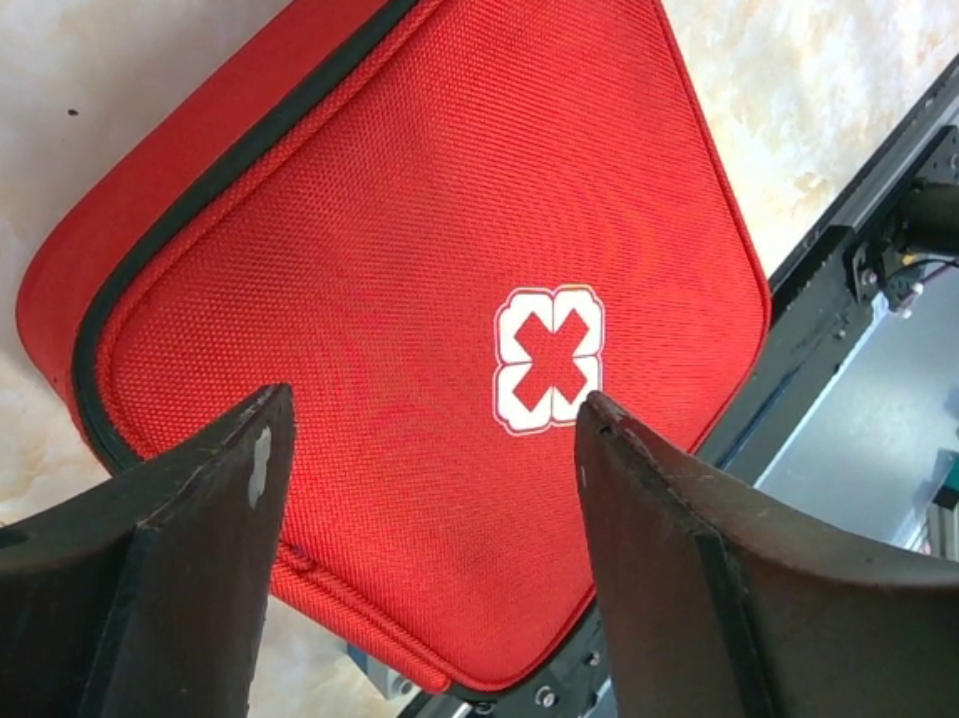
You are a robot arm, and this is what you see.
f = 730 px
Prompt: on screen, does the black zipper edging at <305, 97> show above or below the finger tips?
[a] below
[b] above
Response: b

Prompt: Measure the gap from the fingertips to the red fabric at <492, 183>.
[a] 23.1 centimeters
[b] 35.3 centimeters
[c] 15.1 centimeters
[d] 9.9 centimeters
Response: d

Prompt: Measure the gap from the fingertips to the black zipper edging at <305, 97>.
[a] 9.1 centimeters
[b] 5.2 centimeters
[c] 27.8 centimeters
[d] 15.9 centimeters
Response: a

